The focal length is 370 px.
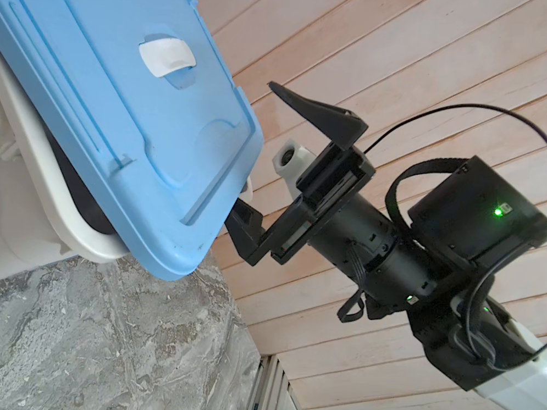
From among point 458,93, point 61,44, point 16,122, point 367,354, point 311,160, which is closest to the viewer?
point 16,122

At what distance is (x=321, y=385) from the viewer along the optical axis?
0.837 metres

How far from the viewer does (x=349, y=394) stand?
2.733 ft

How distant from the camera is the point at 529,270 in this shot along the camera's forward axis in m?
0.720

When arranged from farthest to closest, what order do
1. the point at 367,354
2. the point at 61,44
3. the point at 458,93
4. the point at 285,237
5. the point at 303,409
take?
the point at 303,409 > the point at 367,354 > the point at 458,93 > the point at 285,237 > the point at 61,44

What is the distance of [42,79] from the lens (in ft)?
0.531

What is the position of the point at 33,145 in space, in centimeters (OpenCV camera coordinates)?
(-11.4, -2.8, 15.9)

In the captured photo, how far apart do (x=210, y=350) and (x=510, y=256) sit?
15.89 inches

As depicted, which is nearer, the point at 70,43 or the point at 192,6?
the point at 70,43

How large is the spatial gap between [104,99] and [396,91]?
56.5cm

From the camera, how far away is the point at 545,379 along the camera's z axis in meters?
0.350

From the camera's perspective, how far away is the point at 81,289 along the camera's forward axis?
1.191ft

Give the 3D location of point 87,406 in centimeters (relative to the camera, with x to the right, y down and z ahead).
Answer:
(-18.1, 18.8, 31.5)

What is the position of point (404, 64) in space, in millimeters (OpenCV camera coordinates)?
(181, -191, 671)

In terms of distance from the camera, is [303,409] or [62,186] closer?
[62,186]

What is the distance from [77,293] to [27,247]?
19.1 cm

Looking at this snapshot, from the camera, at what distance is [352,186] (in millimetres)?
320

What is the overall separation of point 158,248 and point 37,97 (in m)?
0.093

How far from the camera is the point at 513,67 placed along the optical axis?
2.161 ft

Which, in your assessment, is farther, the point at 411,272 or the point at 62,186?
the point at 411,272

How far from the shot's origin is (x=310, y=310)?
794 millimetres

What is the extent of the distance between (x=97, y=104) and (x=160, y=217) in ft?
0.215

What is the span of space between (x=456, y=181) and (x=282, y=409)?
587 mm
